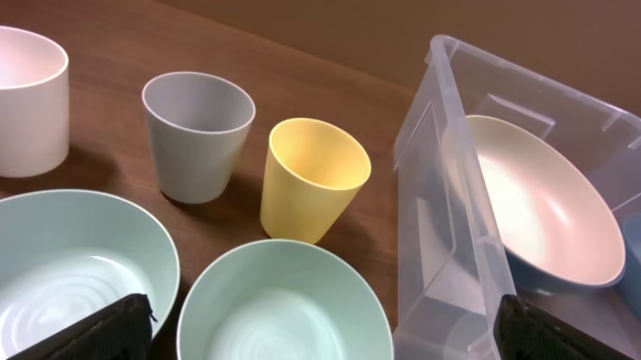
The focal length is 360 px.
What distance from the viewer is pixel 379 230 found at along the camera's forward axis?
338 mm

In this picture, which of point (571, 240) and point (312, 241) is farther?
point (571, 240)

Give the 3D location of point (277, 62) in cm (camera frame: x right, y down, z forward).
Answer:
(-6.2, -17.3, 53.0)

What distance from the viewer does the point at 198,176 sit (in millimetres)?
267

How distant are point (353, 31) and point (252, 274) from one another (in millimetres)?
448

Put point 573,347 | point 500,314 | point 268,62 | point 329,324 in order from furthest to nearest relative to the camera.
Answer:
1. point 268,62
2. point 329,324
3. point 500,314
4. point 573,347

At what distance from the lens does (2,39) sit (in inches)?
9.85

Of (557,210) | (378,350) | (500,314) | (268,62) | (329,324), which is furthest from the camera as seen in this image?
(268,62)

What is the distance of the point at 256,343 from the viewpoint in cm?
22.7

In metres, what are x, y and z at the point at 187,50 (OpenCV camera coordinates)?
(-0.174, -0.170, 0.473)

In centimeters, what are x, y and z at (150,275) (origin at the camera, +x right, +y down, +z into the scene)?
(-10.7, 6.0, 22.7)

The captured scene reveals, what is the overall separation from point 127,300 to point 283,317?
0.173 metres

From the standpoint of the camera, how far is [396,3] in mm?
531

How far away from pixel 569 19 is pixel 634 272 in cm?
38.0

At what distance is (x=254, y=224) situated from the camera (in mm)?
299

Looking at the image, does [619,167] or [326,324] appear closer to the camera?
[326,324]

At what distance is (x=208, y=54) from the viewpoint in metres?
0.483

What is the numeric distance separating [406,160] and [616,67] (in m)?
0.453

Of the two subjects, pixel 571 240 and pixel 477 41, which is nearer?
pixel 571 240

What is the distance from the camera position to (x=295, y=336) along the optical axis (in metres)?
0.238

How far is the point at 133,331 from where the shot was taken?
0.087 metres

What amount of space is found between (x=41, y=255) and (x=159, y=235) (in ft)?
0.241

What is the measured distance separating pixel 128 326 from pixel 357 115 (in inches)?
16.98
